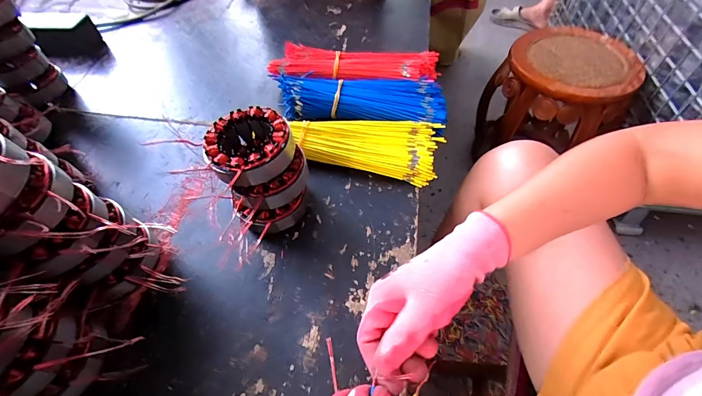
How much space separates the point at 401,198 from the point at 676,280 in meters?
0.975

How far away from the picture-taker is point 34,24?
60.1 centimetres

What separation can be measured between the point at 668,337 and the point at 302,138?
46.2 centimetres

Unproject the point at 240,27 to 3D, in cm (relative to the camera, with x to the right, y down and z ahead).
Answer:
(-22.5, -34.7, 67.6)

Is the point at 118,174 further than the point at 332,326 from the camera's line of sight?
Yes

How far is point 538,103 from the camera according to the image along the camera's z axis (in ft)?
2.690

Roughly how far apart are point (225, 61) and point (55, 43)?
1.019 feet

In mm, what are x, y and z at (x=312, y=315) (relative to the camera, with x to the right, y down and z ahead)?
(-40, 120, 338)

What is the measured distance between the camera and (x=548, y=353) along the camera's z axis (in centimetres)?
41.2

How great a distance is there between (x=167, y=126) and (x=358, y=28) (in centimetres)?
39.4

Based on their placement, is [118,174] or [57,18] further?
[57,18]

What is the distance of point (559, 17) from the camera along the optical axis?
1318mm

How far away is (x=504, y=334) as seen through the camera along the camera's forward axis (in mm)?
816

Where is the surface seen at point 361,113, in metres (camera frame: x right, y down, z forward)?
(0.015, -0.119, 0.469)

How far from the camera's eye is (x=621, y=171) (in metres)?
0.289

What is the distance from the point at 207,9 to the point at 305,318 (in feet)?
2.289

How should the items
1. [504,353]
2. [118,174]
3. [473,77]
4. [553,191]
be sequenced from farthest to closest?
1. [473,77]
2. [504,353]
3. [118,174]
4. [553,191]

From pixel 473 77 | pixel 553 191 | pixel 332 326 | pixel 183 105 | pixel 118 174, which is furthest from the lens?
pixel 473 77

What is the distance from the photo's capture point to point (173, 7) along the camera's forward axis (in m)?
0.700

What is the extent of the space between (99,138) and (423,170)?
18.88 inches

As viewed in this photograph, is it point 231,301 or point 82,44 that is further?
point 82,44

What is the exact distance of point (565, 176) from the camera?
0.297 m

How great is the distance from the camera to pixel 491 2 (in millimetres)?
1650
